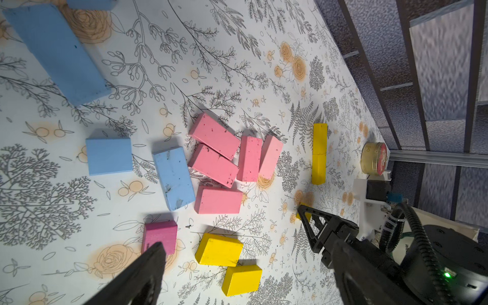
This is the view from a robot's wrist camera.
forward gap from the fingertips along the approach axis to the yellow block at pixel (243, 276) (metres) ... 0.08
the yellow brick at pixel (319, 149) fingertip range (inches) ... 12
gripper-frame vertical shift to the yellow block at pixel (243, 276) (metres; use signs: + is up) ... -0.18
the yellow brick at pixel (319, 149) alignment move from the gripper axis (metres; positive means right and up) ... (0.15, -0.07)
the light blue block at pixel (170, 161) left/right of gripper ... left
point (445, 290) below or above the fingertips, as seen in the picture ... below
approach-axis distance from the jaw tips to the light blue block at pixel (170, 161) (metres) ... 0.09
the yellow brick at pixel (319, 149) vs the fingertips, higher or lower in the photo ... higher
